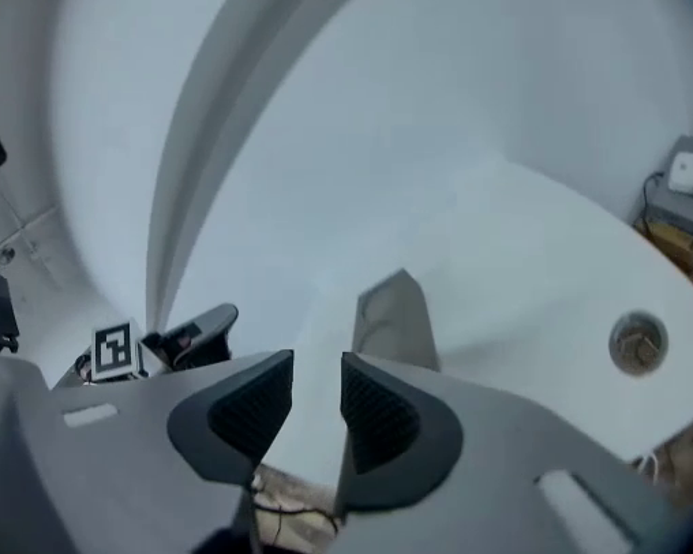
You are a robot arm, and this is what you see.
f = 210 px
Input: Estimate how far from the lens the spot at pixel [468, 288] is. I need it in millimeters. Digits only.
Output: 322
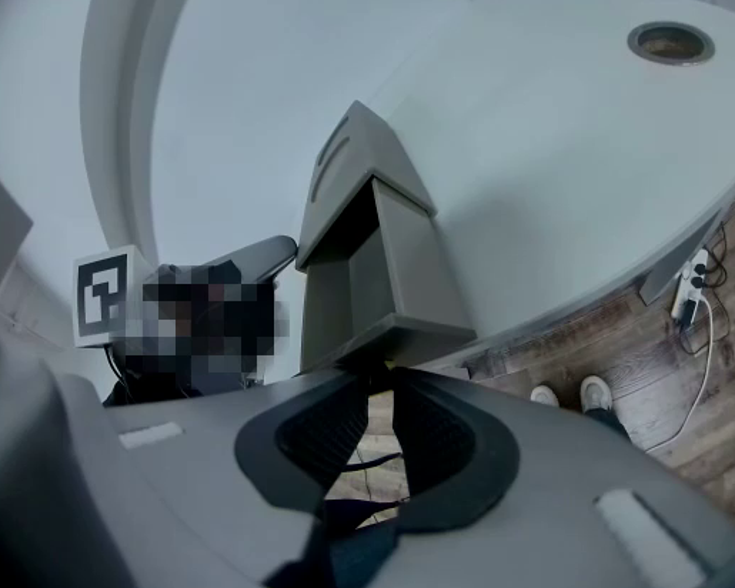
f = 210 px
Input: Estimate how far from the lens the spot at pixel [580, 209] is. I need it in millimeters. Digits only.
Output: 67
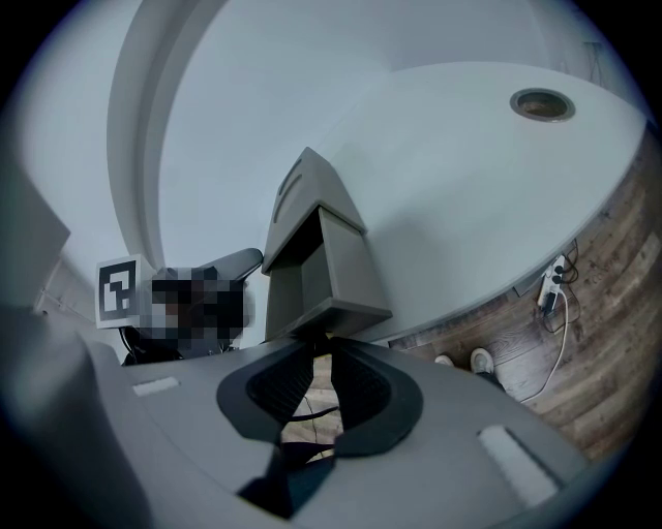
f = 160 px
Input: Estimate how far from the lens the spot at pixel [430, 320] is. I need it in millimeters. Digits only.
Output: 81
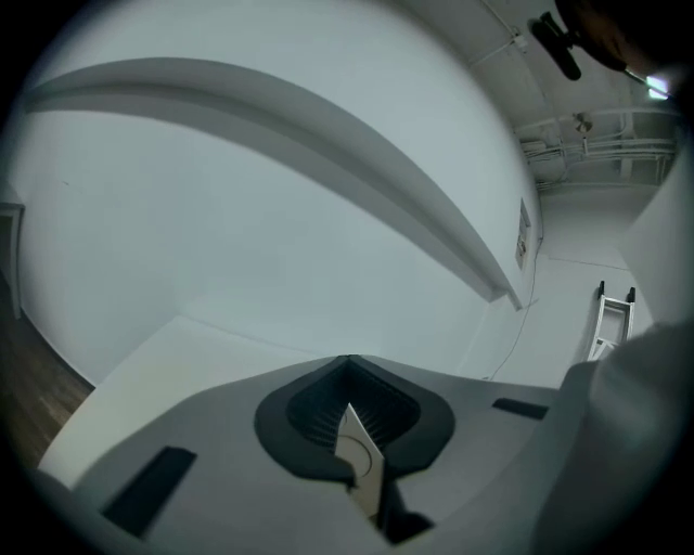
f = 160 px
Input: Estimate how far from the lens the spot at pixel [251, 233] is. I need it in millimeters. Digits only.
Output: 436
